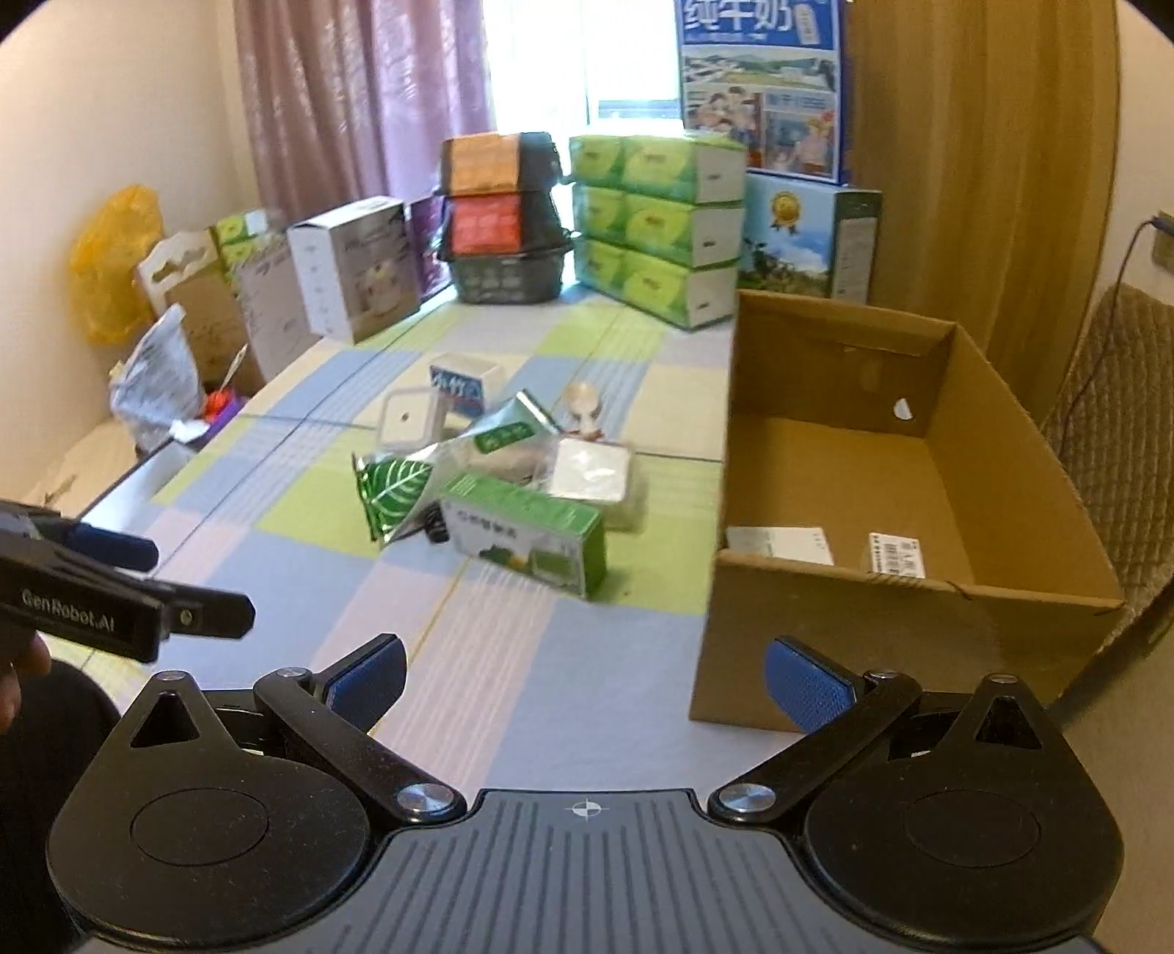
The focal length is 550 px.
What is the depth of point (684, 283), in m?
0.63
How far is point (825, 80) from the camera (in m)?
0.47
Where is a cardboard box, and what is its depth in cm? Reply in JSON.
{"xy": [352, 253], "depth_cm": 64.5}
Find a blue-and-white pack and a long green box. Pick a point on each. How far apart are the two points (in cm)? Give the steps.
Blue-and-white pack: pixel (764, 71), depth ≈ 50.2 cm
Long green box: pixel (536, 534), depth ≈ 34.7 cm
Offset in the image plane ≈ 62.0 cm
Depth offset = 50.2 - 34.7 = 15.5 cm
Distance = √(offset in the image plane² + depth offset²) = √(62.0² + 15.5²) = 63.9 cm
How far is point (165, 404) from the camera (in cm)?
103.1
